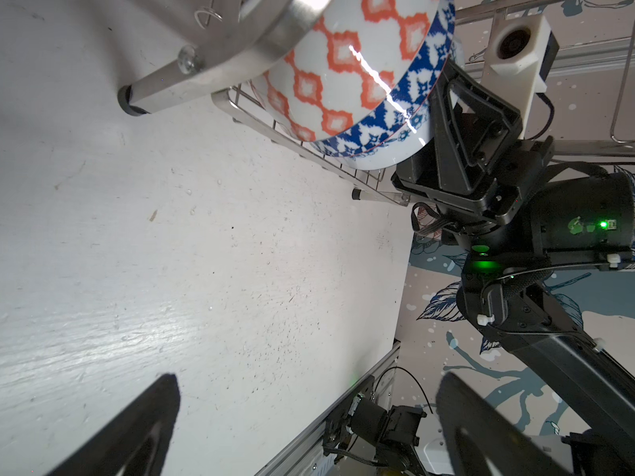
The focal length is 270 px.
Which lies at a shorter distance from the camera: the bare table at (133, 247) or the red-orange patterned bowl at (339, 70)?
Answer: red-orange patterned bowl
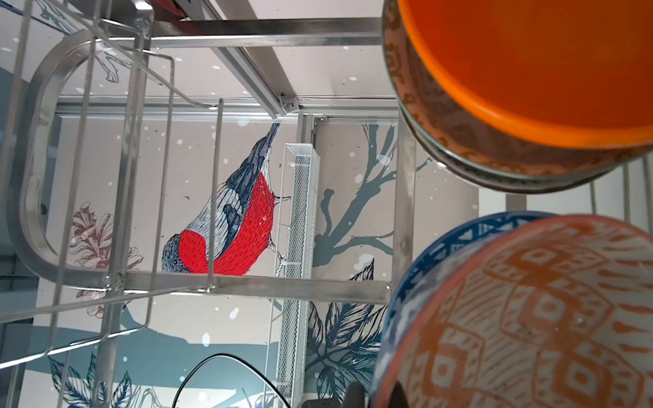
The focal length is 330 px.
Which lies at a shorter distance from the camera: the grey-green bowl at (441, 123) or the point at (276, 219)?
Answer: grey-green bowl at (441, 123)
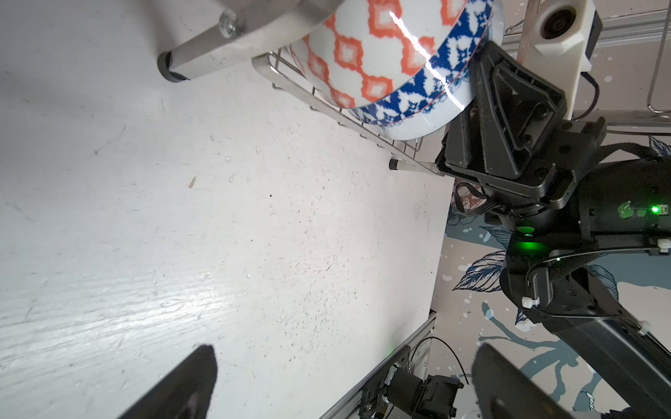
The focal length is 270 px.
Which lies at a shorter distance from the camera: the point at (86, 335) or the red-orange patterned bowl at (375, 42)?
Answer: red-orange patterned bowl at (375, 42)
